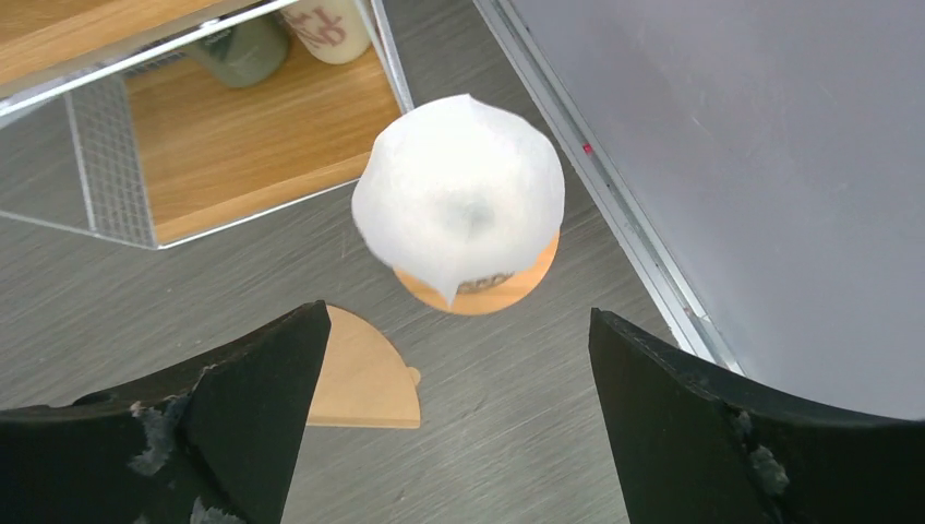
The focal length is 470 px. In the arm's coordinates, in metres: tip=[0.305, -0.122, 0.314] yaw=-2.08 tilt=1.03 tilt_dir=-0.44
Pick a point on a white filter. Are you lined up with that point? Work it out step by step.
White filter: at (460, 186)
Going straight down, the gripper lands at: (498, 327)
Gap right in the picture: about -0.010 m
Gap up in the picture: about 0.069 m
Picture right, in the arm's axes = (cos(yaw), sin(yaw)) = (cos(-2.08), sin(-2.08)) = (-0.487, -0.873)
Picture up, in the arm's axes = (-sin(yaw), cos(yaw)) = (0.873, -0.487)
Move = gap right * picture right + gap up * picture up = -0.010 * (-0.487, -0.873) + 0.069 * (0.873, -0.487) = (0.065, -0.025) m
Goal = tip + move = (0.305, -0.122) + (0.065, -0.025) = (0.370, -0.147) m
Distance to move = sqrt(0.065^2 + (-0.025)^2) = 0.070 m
Lined up (within 0.02 m)? 0.070 >= 0.02, so no
